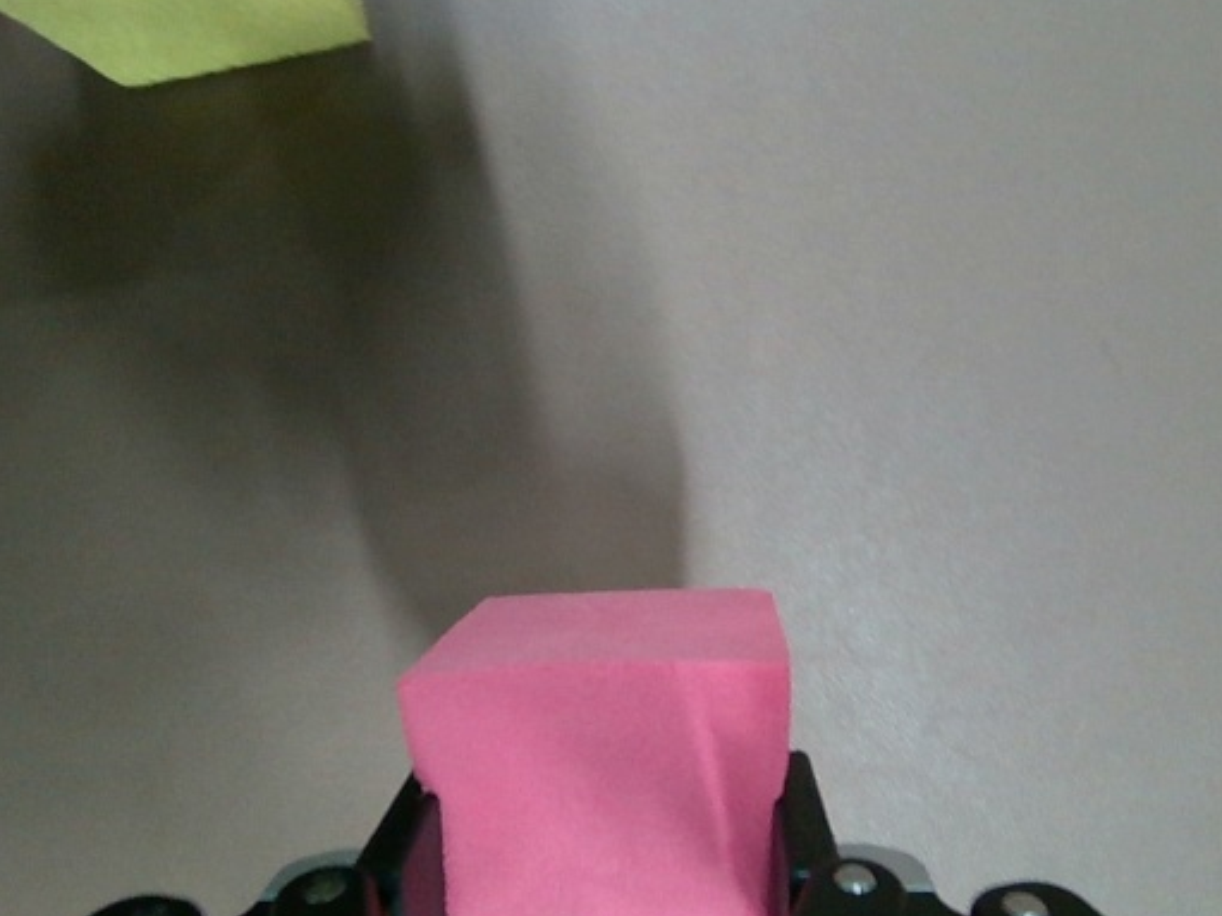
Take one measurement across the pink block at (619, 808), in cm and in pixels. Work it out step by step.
Actual span ≈ 5.0 cm
Edges: (443, 808), (771, 808)
Span in the image = 771 - 443 = 328 px
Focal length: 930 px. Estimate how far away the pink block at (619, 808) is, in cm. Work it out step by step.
Distance from the camera = focal length × actual span / span in the image = 930 × 5.0 / 328 = 14.2 cm
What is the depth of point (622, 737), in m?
0.14
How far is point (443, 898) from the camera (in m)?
0.14
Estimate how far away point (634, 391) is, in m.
0.23
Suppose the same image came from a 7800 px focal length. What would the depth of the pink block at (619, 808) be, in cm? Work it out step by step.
Distance from the camera = focal length × actual span / span in the image = 7800 × 5.0 / 328 = 118.9 cm
